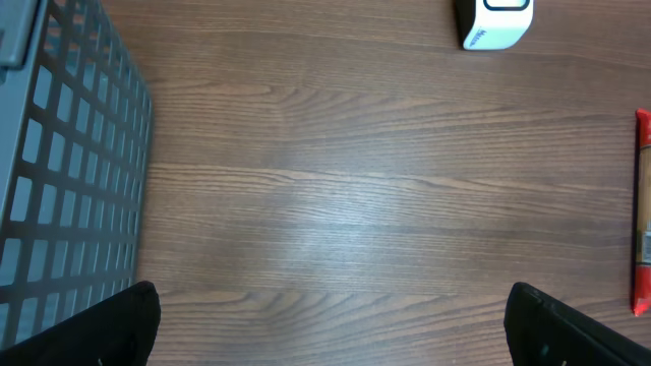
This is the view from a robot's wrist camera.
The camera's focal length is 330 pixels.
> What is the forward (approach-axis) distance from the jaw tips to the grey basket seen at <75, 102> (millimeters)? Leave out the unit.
176
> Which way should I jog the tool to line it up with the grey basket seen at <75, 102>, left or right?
left
